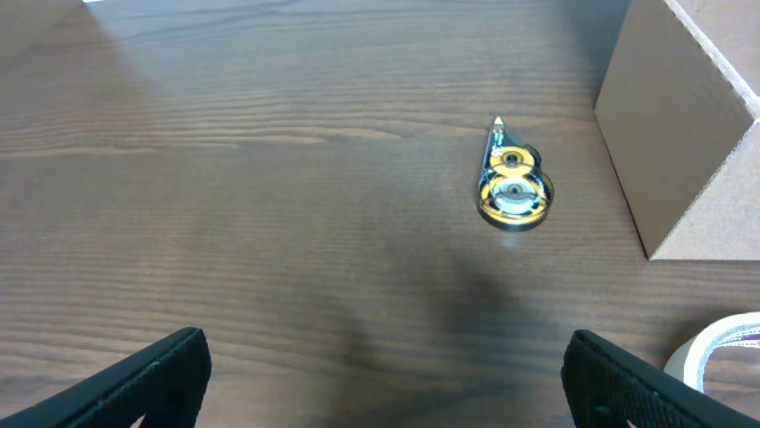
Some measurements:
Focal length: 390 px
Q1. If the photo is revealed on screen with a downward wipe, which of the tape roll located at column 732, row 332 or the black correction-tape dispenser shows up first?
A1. the black correction-tape dispenser

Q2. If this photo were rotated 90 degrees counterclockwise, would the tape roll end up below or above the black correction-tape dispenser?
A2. above

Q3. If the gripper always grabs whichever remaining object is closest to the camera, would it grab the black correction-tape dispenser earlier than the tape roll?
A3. no

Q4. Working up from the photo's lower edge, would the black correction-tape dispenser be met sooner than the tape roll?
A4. no

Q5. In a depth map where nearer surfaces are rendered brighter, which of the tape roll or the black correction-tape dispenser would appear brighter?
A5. the tape roll

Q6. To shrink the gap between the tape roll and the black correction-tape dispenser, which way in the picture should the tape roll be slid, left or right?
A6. left

